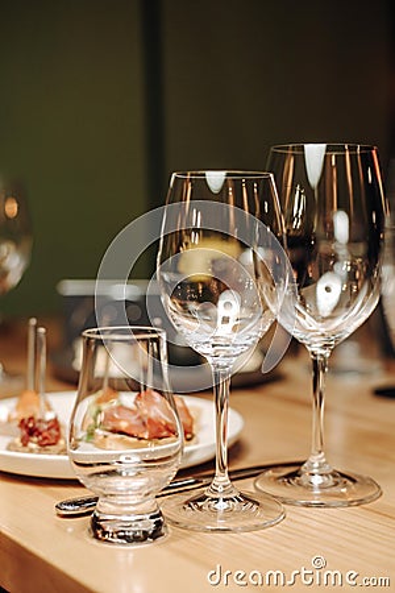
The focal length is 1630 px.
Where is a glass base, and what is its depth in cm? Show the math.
Position in the image: (317, 488)
Opposite edges: (256, 482), (381, 493)
Span in the image = √((381 - 256)² + (493 - 482)²) = 125 px
Physical span ≈ 8.1 cm
Distance from the camera = focal length · physical span / span in the image = 1630 · 8.1 / 125 = 105.6 cm
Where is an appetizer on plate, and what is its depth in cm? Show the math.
Position in the image: (133, 418)
Opposite edges: (84, 419), (192, 417)
Span in the image = √((192 - 84)² + (419 - 417)²) = 108 px
Physical span ≈ 6.4 cm
Distance from the camera = focal length · physical span / span in the image = 1630 · 6.4 / 108 = 96.6 cm
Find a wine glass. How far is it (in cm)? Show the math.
Position in the image: (327, 286)
Opposite edges: (319, 505), (335, 144)
Span in the image = √((335 - 319)² + (505 - 144)²) = 361 px
Physical span ≈ 22.6 cm
Distance from the camera = focal length · physical span / span in the image = 1630 · 22.6 / 361 = 102.0 cm
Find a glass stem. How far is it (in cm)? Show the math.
Position in the image: (221, 434)
Opposite edges: (221, 367), (221, 497)
Span in the image = 497 - 367 = 130 px
Physical span ≈ 8.1 cm
Distance from the camera = focal length · physical span / span in the image = 1630 · 8.1 / 130 = 101.6 cm
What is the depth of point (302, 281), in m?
1.02
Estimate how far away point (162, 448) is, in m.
0.96
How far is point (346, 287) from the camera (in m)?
1.02
